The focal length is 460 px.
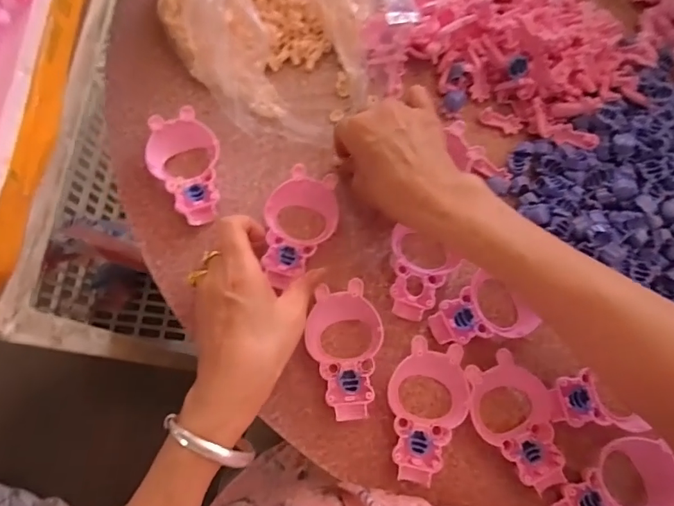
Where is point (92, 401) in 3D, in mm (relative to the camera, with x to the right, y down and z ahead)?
(-862, 522, 1609)

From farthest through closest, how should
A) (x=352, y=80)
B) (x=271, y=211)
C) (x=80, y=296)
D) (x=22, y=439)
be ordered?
(x=22, y=439) > (x=80, y=296) > (x=352, y=80) > (x=271, y=211)

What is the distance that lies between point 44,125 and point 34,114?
0.40 inches

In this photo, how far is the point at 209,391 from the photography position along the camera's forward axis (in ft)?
0.937

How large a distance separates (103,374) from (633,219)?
1.718 m

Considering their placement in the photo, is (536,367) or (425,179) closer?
(425,179)

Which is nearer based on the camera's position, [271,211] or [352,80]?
[271,211]

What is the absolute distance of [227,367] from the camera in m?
0.286

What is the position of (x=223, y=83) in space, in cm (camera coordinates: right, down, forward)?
(-10.3, -15.4, 41.5)

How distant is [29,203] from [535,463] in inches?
15.81

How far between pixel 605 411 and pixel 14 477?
1752mm

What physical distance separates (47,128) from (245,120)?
0.520 ft

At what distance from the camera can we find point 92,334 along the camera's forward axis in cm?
38.6

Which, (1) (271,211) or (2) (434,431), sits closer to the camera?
(2) (434,431)

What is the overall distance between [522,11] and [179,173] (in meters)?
0.348

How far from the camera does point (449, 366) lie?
347mm

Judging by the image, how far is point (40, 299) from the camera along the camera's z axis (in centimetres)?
93.6

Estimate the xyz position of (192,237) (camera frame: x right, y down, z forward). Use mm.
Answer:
(-127, -14, 400)

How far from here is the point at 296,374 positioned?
14.54 inches

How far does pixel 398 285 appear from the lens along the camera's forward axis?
1.240 feet

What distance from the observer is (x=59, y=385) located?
1.548 meters

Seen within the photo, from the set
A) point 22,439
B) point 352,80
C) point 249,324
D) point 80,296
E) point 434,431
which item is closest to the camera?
point 249,324

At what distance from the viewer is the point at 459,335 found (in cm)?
36.5
